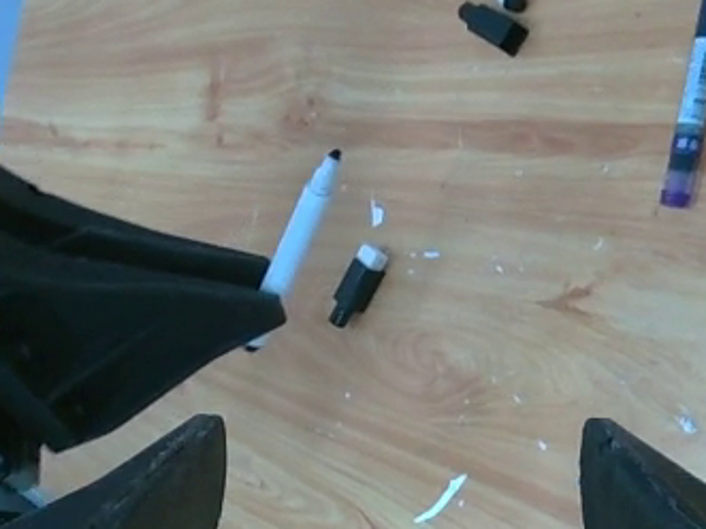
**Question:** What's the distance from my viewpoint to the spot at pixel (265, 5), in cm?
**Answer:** The depth of the spot at pixel (265, 5) is 49.0 cm.

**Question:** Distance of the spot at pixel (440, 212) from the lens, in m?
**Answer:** From the viewpoint of this photo, the spot at pixel (440, 212) is 0.368 m away.

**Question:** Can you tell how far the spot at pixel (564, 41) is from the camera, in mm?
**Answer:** Looking through the camera, the spot at pixel (564, 41) is about 337 mm away.

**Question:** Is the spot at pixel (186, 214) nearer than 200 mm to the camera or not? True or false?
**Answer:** false

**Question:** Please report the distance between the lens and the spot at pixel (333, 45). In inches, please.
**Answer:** The camera is separated from the spot at pixel (333, 45) by 17.3 in.

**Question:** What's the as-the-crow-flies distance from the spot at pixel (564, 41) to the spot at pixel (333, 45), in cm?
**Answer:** Taking depth into account, the spot at pixel (564, 41) and the spot at pixel (333, 45) are 14.2 cm apart.

